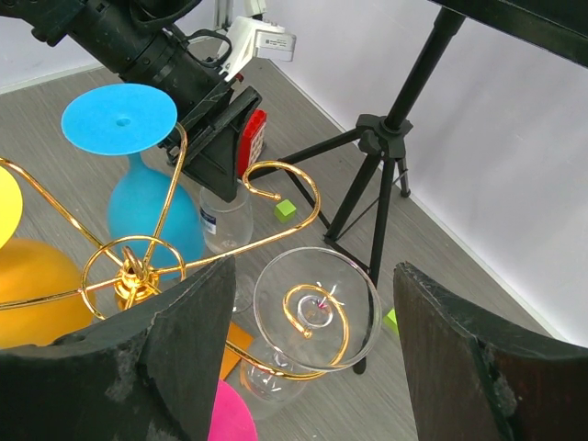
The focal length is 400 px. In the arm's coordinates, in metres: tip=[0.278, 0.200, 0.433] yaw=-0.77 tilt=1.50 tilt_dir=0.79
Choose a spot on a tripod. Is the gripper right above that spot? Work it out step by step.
Tripod: pixel (380, 132)
Going straight down, the gripper lands at: (274, 338)
Error right in the picture ≈ 0.108 m
Error up in the picture ≈ 0.258 m
Picture right, in the arm's axes = (cos(yaw), sin(yaw)) = (cos(-0.77), sin(-0.77)) = (0.718, -0.696)
Picture up, in the arm's axes = (-sin(yaw), cos(yaw)) = (0.696, 0.718)
Move = error right · picture right + error up · picture up = 0.108 · (0.718, -0.696) + 0.258 · (0.696, 0.718) = (0.257, 0.110) m
Target = tip + move = (0.278, 0.200) + (0.257, 0.110) = (0.535, 0.310) m
Distance to move = √(0.257² + 0.110²) = 0.280 m
Lined up (within 0.02 m)? 0.280 ≥ 0.02, so no
